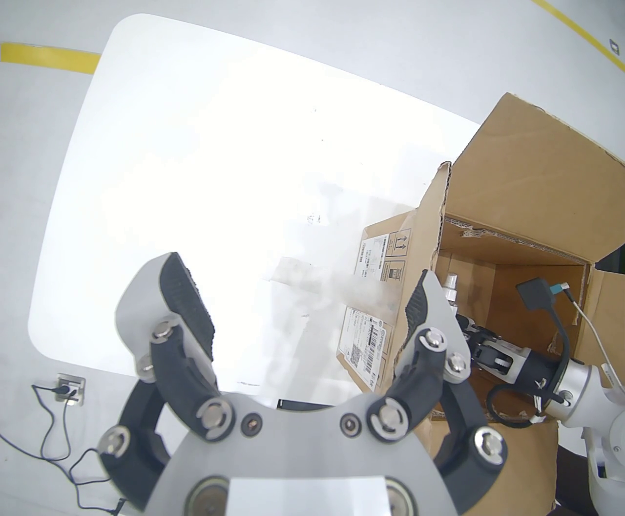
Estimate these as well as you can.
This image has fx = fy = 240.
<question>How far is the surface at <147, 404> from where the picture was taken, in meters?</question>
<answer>0.073 meters</answer>
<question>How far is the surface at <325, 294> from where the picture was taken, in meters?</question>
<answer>0.408 meters</answer>
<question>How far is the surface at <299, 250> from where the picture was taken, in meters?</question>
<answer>0.400 meters</answer>
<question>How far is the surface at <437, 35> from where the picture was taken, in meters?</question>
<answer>0.447 meters</answer>
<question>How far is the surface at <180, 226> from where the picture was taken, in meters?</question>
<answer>0.369 meters</answer>
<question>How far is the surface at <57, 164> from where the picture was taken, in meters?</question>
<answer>0.344 meters</answer>
